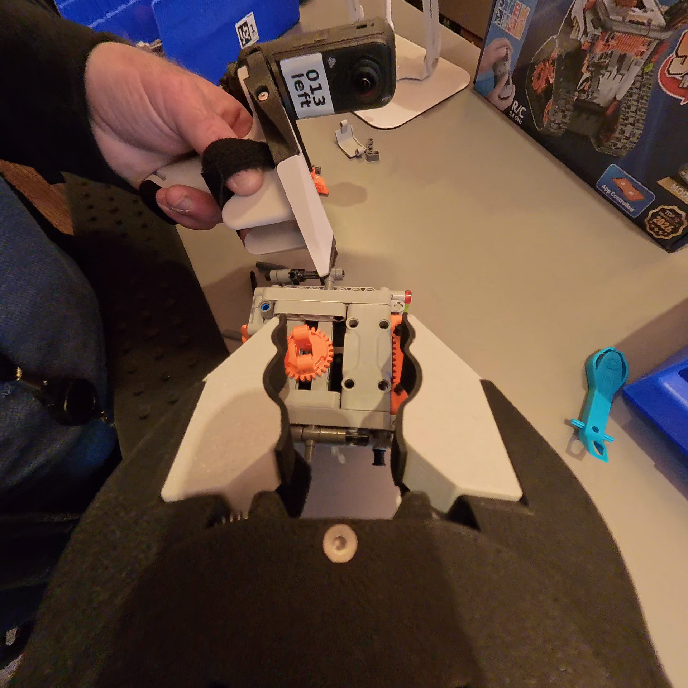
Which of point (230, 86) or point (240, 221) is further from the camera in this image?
point (230, 86)

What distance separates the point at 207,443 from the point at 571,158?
0.433 m

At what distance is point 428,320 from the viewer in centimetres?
26.4

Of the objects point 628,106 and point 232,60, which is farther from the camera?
point 232,60

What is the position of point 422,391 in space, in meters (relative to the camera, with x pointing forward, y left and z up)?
(0.087, -0.024, -0.014)

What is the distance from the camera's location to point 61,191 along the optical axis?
1.286 feet

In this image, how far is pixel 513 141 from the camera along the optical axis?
1.135 ft

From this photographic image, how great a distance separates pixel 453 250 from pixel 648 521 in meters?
0.252

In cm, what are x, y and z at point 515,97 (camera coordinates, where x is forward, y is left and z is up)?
(34.2, -20.3, 29.2)

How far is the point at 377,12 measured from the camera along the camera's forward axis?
489mm

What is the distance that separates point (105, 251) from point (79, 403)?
0.180 metres

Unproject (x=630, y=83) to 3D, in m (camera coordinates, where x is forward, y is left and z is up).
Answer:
(0.243, -0.241, 0.219)

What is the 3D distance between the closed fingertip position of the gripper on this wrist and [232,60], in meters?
0.525

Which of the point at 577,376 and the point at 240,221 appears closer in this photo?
the point at 240,221

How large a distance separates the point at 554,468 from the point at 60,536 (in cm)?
27.8

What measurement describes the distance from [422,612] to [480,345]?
0.237 m

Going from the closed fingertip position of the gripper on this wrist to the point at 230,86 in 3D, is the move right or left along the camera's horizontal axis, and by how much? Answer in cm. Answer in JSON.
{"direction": "left", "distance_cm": 7.8}

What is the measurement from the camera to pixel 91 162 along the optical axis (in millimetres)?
191

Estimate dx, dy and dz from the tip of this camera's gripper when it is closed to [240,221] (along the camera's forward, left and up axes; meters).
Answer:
(0.018, 0.061, 0.057)

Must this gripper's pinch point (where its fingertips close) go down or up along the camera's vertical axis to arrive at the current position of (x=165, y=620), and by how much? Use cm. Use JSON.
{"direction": "down", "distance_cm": 5.4}

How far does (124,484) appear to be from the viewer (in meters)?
0.062

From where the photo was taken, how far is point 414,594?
0.044m

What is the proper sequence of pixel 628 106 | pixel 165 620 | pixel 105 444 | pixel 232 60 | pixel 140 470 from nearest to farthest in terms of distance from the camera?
1. pixel 165 620
2. pixel 140 470
3. pixel 105 444
4. pixel 628 106
5. pixel 232 60

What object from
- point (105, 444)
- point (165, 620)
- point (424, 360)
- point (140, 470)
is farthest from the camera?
point (105, 444)

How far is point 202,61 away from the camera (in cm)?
39.8

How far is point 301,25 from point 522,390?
0.668m

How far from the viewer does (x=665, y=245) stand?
0.889ft
